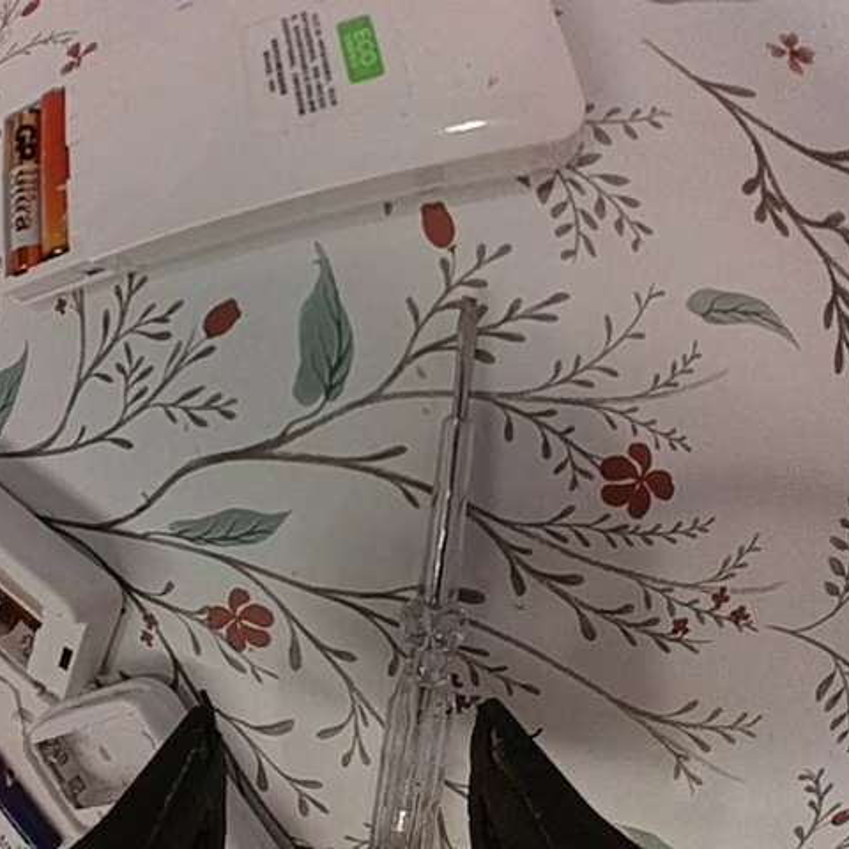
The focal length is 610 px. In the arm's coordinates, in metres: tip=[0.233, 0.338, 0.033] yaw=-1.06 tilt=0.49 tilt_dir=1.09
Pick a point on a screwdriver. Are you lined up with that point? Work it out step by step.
Screwdriver: pixel (418, 715)
Where the gripper would land: (380, 665)
Error right in the picture: about 0.008 m
Error up in the picture: about -0.012 m
Picture right, in the arm's axes = (cos(yaw), sin(yaw)) = (cos(-1.06), sin(-1.06)) = (0.489, -0.872)
Picture up, in the arm's axes = (-sin(yaw), cos(yaw)) = (0.872, 0.489)
Move = error right * picture right + error up * picture up = 0.008 * (0.489, -0.872) + (-0.012) * (0.872, 0.489) = (-0.007, -0.013) m
Target = tip + move = (0.233, 0.338) + (-0.007, -0.013) = (0.226, 0.325) m
Distance to move = sqrt((-0.007)^2 + (-0.013)^2) = 0.015 m
Lined up (within 0.02 m)? 0.015 < 0.02, so yes
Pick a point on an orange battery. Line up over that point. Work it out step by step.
Orange battery: pixel (53, 110)
Where the gripper would land: (380, 665)
Error right in the picture: about -0.073 m
Error up in the picture: about 0.128 m
Picture right, in the arm's axes = (cos(yaw), sin(yaw)) = (cos(-1.06), sin(-1.06)) = (0.489, -0.872)
Picture up, in the arm's axes = (-sin(yaw), cos(yaw)) = (0.872, 0.489)
Move = error right * picture right + error up * picture up = -0.073 * (0.489, -0.872) + 0.128 * (0.872, 0.489) = (0.076, 0.126) m
Target = tip + move = (0.233, 0.338) + (0.076, 0.126) = (0.309, 0.464) m
Distance to move = sqrt(0.076^2 + 0.126^2) = 0.147 m
Lined up before the move (within 0.02 m)? 0.147 >= 0.02, so no
